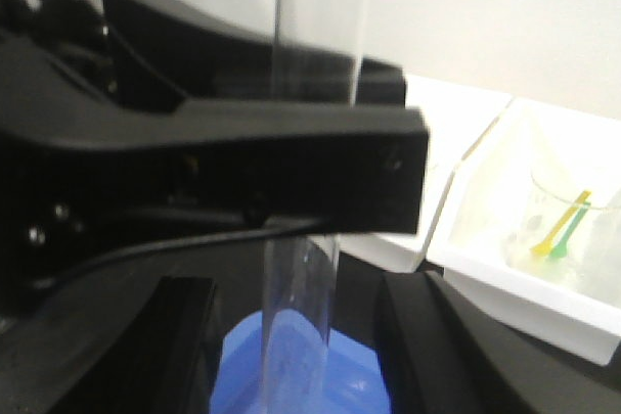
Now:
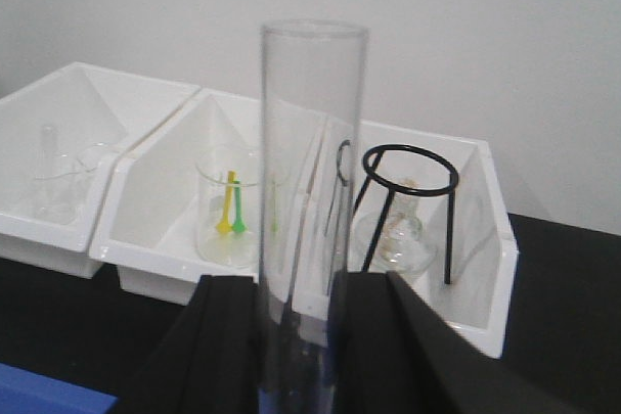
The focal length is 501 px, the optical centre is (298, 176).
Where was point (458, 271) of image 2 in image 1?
out of view
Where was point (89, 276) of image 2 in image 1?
[409, 272]
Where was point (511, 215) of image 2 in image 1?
out of view
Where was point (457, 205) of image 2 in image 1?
out of view
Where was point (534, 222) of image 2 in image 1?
out of view
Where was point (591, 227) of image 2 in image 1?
out of view
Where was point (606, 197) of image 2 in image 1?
out of view
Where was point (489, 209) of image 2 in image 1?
out of view
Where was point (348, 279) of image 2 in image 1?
on the gripper
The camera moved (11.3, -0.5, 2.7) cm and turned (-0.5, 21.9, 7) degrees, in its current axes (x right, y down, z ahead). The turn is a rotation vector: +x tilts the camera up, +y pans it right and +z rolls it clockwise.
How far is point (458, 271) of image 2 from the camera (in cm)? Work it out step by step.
In image 1: out of view, so can't triangulate
Depth ≈ 44.1 cm
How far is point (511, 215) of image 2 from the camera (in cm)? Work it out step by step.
In image 1: out of view, so can't triangulate
Depth ≈ 62.6 cm
